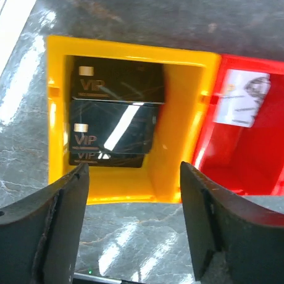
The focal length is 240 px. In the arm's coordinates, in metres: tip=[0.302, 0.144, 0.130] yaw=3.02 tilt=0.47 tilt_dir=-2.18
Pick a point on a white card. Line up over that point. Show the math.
White card: at (241, 99)
Going straight down, the gripper lands at: (112, 115)
Offset right in the image ≈ 0.146 m
Offset up in the image ≈ 0.004 m
Image right, in the arm's axes = (cos(yaw), sin(yaw)) = (cos(3.02), sin(3.02)) = (-0.993, 0.121)
Image up, in the arm's axes = (-sin(yaw), cos(yaw)) = (-0.121, -0.993)
Move = offset right * image right + offset up * image up = 0.146 * (-0.993, 0.121) + 0.004 * (-0.121, -0.993) = (-0.145, 0.014) m
New position = tip + move = (0.302, 0.144) + (-0.145, 0.014) = (0.157, 0.158) m
Length of the move = sqrt((-0.145)^2 + 0.014^2) = 0.146 m
Lined up to begin with (within 0.02 m)? 0.146 >= 0.02, so no
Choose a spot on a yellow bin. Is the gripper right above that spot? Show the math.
Yellow bin: at (182, 130)
Going straight down, the gripper lands at: (112, 115)
Offset right in the image ≈ 0.056 m
Offset up in the image ≈ -0.003 m
Image right, in the arm's axes = (cos(yaw), sin(yaw)) = (cos(3.02), sin(3.02)) = (-0.993, 0.121)
Image up, in the arm's axes = (-sin(yaw), cos(yaw)) = (-0.121, -0.993)
Move = offset right * image right + offset up * image up = 0.056 * (-0.993, 0.121) + (-0.003) * (-0.121, -0.993) = (-0.055, 0.010) m
New position = tip + move = (0.302, 0.144) + (-0.055, 0.010) = (0.247, 0.154) m
Length of the move = sqrt((-0.055)^2 + 0.010^2) = 0.056 m
Lined up (within 0.02 m)? 0.056 >= 0.02, so no
